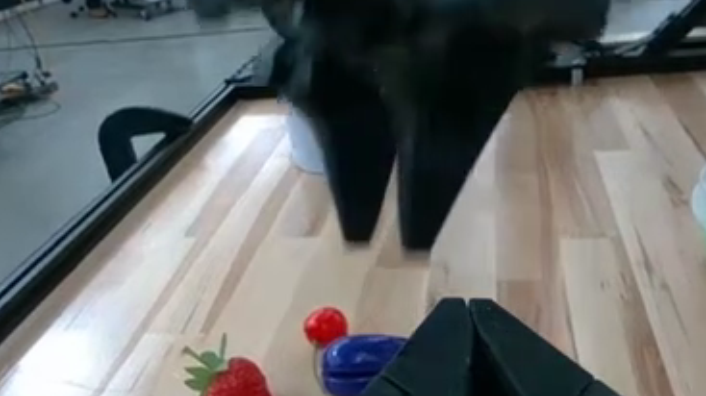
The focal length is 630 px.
Estimate depth: the spot at (216, 181). Answer: About 56.5 cm.
Work out which of the spot at (226, 287) and the spot at (247, 195) is closer to the camera. Answer: The spot at (226, 287).
How far back from the lens is the spot at (570, 370)? Answer: About 7.4 cm.
the depth at the spot at (91, 106)? Answer: About 389.7 cm.
